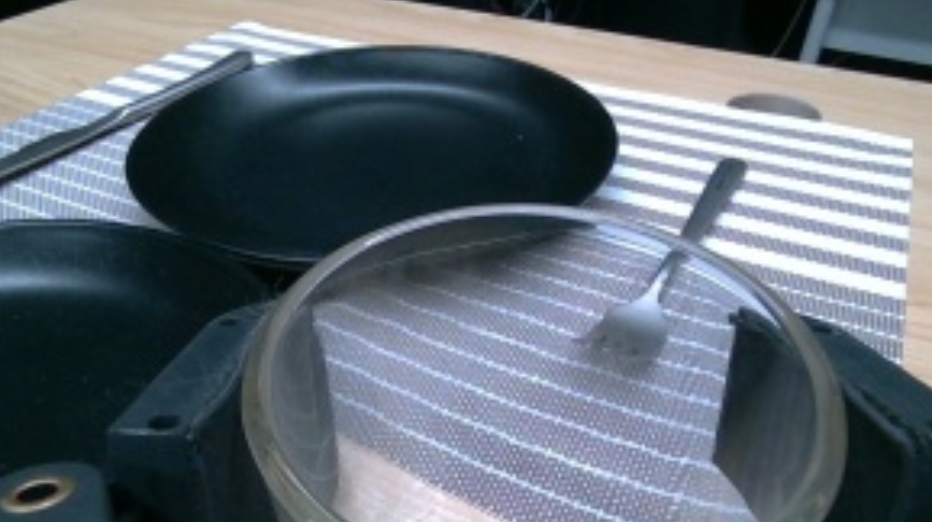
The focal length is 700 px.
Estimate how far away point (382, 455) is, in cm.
12.0
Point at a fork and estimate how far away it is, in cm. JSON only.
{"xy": [630, 333], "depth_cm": 11.1}
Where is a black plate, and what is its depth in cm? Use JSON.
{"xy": [340, 143], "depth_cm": 34.2}
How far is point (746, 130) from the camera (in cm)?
36.6
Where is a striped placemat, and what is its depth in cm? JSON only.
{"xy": [811, 230], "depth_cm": 29.4}
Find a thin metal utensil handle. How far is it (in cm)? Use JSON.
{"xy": [66, 143], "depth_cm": 35.6}
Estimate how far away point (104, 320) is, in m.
0.221
